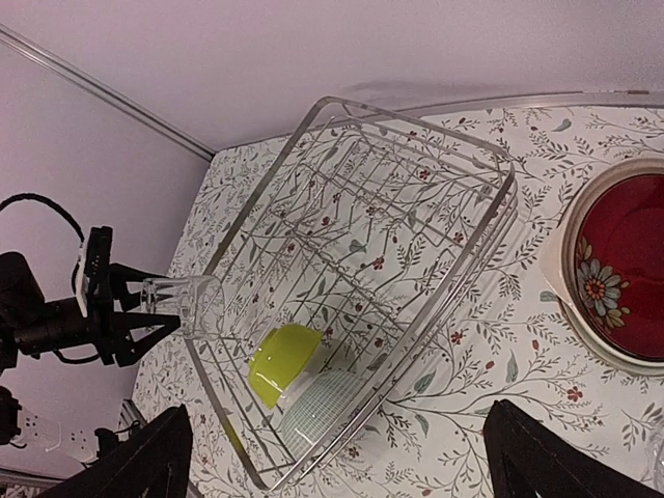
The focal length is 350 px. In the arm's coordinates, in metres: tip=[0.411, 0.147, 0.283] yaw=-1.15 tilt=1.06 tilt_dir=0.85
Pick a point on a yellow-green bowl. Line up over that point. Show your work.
Yellow-green bowl: at (284, 352)
Spot straight below the gripper: (509, 404)
Offset right in the image ≈ -0.202 m
Offset up in the image ≈ 0.073 m
Image right, in the arm's axes = (cos(yaw), sin(yaw)) = (cos(-1.15), sin(-1.15)) = (0.408, -0.913)
Image up, in the arm's axes = (-sin(yaw), cos(yaw)) = (0.913, 0.408)
Move = offset right × image right + offset up × image up = -0.202 × (0.408, -0.913) + 0.073 × (0.913, 0.408) = (-0.016, 0.214) m
Target = tip + move = (0.411, 0.147) + (-0.016, 0.214) = (0.395, 0.361) m
Length of the move = √((-0.016)² + 0.214²) = 0.215 m
Lined up to begin with (within 0.02 m)? 0.215 ≥ 0.02, so no
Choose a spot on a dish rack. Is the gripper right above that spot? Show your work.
Dish rack: at (371, 225)
Spot straight below the gripper: (509, 404)
Offset right in the image ≈ -0.141 m
Offset up in the image ≈ 0.248 m
Image right, in the arm's axes = (cos(yaw), sin(yaw)) = (cos(-1.15), sin(-1.15)) = (0.408, -0.913)
Image up, in the arm's axes = (-sin(yaw), cos(yaw)) = (0.913, 0.408)
Move = offset right × image right + offset up × image up = -0.141 × (0.408, -0.913) + 0.248 × (0.913, 0.408) = (0.169, 0.230) m
Target = tip + move = (0.411, 0.147) + (0.169, 0.230) = (0.580, 0.377) m
Length of the move = √(0.169² + 0.230²) = 0.285 m
Lined up (within 0.02 m)? 0.285 ≥ 0.02, so no
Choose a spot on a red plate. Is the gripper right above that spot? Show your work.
Red plate: at (618, 254)
Spot straight below the gripper: (509, 404)
Offset right in the image ≈ 0.130 m
Offset up in the image ≈ 0.101 m
Image right, in the arm's axes = (cos(yaw), sin(yaw)) = (cos(-1.15), sin(-1.15)) = (0.408, -0.913)
Image up, in the arm's axes = (-sin(yaw), cos(yaw)) = (0.913, 0.408)
Move = offset right × image right + offset up × image up = 0.130 × (0.408, -0.913) + 0.101 × (0.913, 0.408) = (0.145, -0.077) m
Target = tip + move = (0.411, 0.147) + (0.145, -0.077) = (0.556, 0.070) m
Length of the move = √(0.145² + (-0.077)²) = 0.164 m
Lined up (within 0.02 m)? 0.164 ≥ 0.02, so no
